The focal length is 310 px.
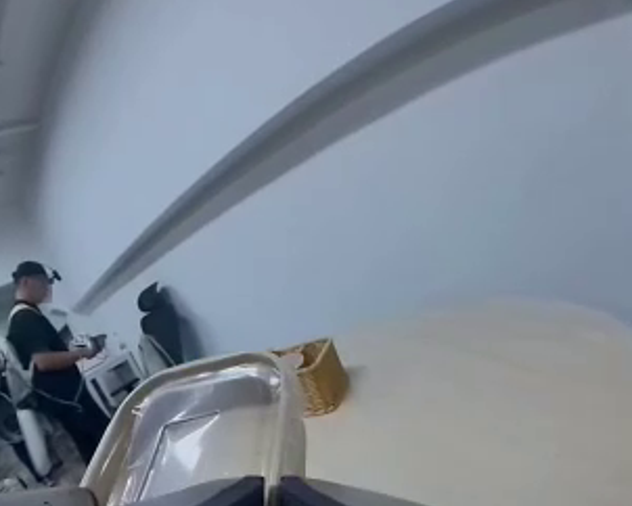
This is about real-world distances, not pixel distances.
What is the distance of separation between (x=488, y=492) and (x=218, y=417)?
10.65 inches

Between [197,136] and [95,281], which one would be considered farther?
[95,281]

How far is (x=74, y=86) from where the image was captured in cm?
168.5

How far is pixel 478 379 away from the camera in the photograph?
0.409m

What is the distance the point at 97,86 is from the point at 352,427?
84.88 inches

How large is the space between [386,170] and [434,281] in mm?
419

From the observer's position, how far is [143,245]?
192.6 centimetres

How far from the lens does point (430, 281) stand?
43.66 inches

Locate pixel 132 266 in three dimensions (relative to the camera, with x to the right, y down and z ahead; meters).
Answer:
(-1.338, 0.062, 2.108)

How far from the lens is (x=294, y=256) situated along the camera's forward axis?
138.5 centimetres

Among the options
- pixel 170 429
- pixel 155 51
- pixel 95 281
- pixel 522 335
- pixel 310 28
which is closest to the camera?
pixel 170 429

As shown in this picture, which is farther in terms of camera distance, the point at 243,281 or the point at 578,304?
the point at 243,281

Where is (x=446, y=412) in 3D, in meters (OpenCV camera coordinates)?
(0.176, 0.202, 0.365)

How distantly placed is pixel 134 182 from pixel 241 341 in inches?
42.82

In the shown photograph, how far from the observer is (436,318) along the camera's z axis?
0.692m

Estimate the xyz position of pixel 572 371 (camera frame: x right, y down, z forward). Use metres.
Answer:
(0.335, 0.135, 0.333)

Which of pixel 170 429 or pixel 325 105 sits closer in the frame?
pixel 170 429

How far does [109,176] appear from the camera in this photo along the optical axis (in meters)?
1.728

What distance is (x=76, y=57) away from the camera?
159.4 cm

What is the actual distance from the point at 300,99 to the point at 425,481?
42.79 inches

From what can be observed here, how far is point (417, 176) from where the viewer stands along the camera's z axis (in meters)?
1.051

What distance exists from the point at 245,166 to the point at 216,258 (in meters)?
0.532

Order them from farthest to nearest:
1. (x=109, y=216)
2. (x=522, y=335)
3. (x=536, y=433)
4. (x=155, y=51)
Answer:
(x=109, y=216) > (x=155, y=51) > (x=522, y=335) > (x=536, y=433)
